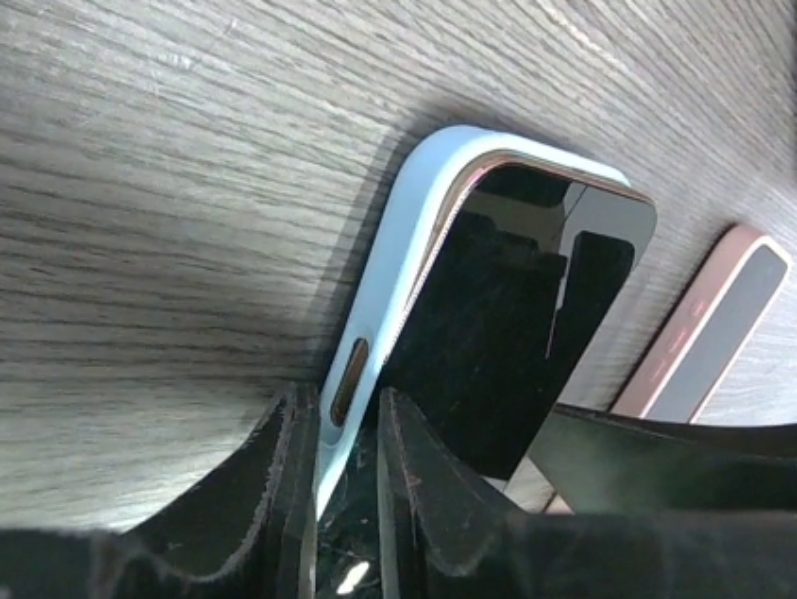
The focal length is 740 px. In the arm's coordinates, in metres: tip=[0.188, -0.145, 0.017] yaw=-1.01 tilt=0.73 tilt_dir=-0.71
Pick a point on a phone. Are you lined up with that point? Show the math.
Phone: at (535, 227)
Where the gripper would land if lowered straight down: (346, 399)
Offset right in the picture ≈ 0.044 m
Offset up in the picture ≈ 0.027 m
Picture right, in the arm's axes = (cos(yaw), sin(yaw)) = (cos(-1.01), sin(-1.01)) = (0.532, -0.847)
Picture up, in the arm's axes = (-sin(yaw), cos(yaw)) = (0.847, 0.532)
Move = offset right × picture right + offset up × picture up = 0.044 × (0.532, -0.847) + 0.027 × (0.847, 0.532) = (0.046, -0.023) m
Goal = tip + move = (0.188, -0.145) + (0.046, -0.023) = (0.234, -0.168) m
Length of the move = √(0.046² + (-0.023)²) = 0.051 m
Lined up (within 0.02 m)? 0.051 ≥ 0.02, so no
